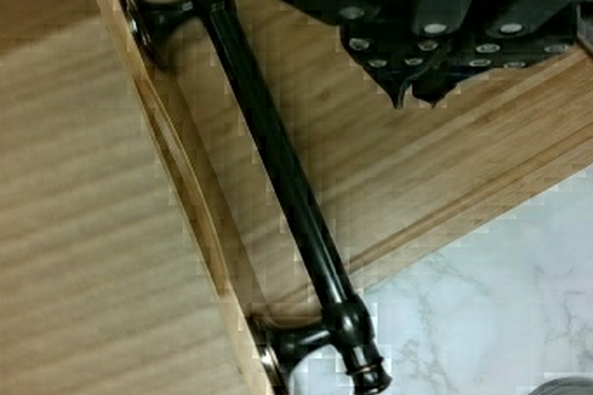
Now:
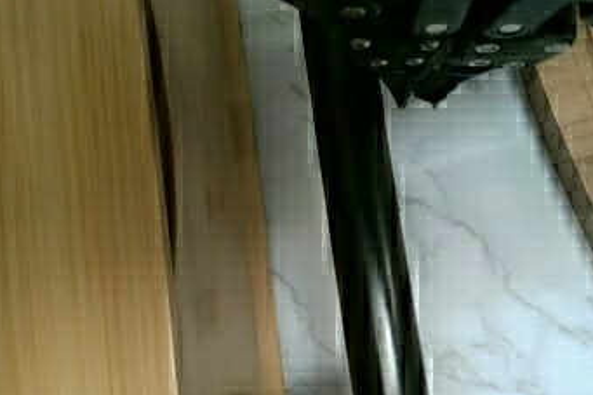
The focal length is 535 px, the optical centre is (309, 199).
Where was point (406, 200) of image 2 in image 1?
[57, 306]
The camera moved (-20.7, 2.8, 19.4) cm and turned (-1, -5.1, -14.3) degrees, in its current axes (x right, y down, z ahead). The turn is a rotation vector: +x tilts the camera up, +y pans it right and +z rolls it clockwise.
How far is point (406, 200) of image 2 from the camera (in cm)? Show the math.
Same point in image 1: (57, 306)
Lens distortion: small
Corrected for the turn = (57, 306) rotated by (1, 5.1, 14.3) degrees = (97, 235)
Disparity in x = 97 − 406 = -309 px
Pixels from centre = 97 − 309 = -212 px
Depth = (focal length × move right − pixels from centre × move ahead) ÷ disparity = (535 × (-20.7) − (-212) × 19.4) ÷ (-309) = (-11074.5 − (-4112.8)) ÷ (-309) = -6961.7 ÷ (-309) = 22.5 cm
